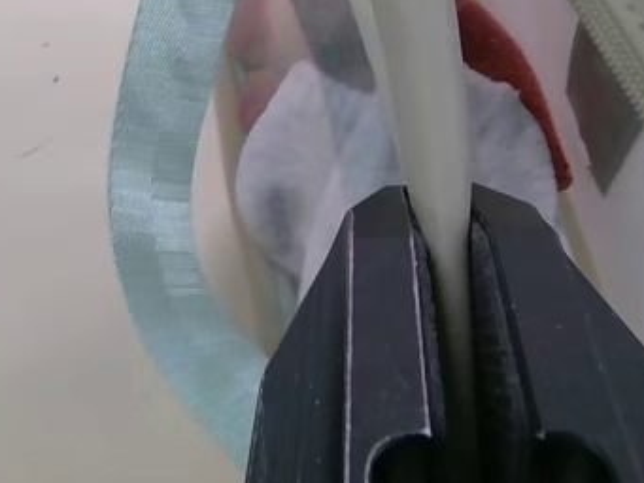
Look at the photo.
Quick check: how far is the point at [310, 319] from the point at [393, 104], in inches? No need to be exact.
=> 1 in
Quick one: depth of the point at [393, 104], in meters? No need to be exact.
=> 0.08 m
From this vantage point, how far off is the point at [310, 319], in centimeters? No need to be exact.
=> 7 cm
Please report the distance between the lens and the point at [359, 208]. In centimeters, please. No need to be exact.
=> 8 cm
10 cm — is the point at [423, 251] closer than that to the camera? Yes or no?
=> Yes
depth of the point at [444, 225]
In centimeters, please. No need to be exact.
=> 8 cm
